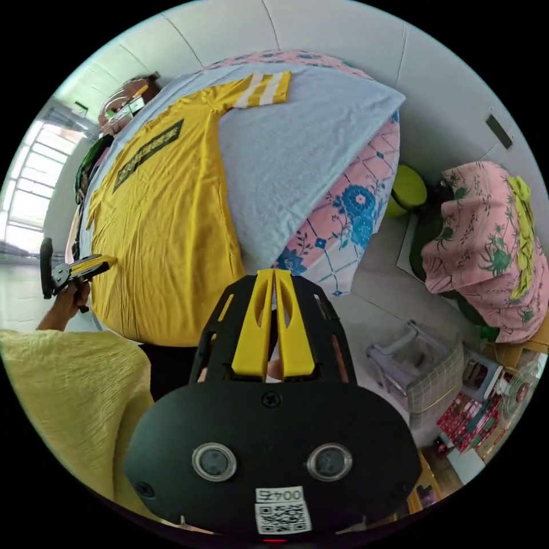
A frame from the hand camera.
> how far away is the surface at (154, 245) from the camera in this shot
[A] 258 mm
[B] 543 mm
[A] 258 mm
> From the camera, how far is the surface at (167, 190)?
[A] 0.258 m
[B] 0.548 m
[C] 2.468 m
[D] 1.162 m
[A] 0.258 m
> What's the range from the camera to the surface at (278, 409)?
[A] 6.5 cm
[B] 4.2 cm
[B] 4.2 cm
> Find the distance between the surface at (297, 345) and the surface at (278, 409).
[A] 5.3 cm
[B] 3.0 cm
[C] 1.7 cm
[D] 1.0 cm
[B] 3.0 cm
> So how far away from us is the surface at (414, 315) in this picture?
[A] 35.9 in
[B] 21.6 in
[A] 35.9 in
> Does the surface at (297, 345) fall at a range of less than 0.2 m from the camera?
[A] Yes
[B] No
[A] Yes
